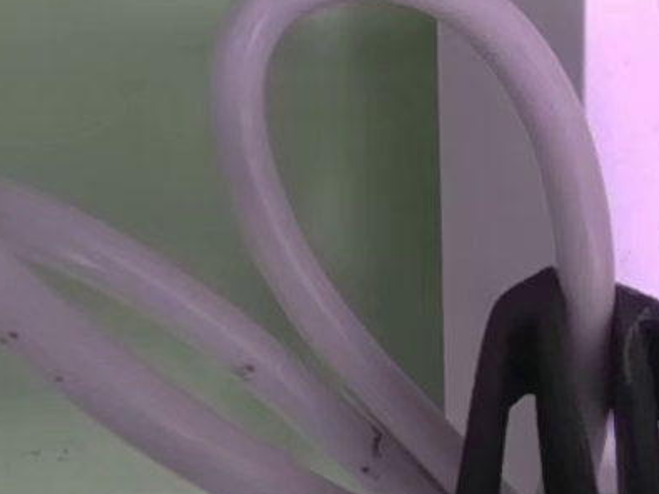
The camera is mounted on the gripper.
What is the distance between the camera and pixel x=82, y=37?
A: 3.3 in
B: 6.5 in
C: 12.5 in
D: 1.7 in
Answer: B
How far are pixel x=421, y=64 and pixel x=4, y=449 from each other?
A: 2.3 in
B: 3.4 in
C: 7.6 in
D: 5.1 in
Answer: B
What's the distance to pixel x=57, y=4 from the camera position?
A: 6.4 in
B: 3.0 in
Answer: A
